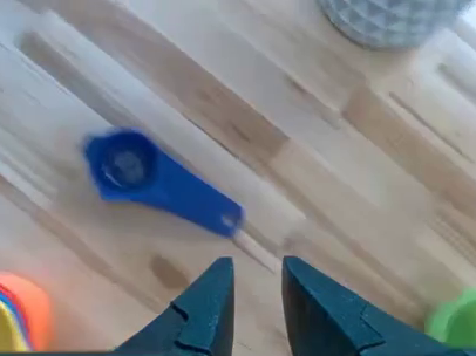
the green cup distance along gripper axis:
16.4 centimeters.
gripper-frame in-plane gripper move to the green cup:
Right: 19.2 centimeters, then down: 14.6 centimeters.
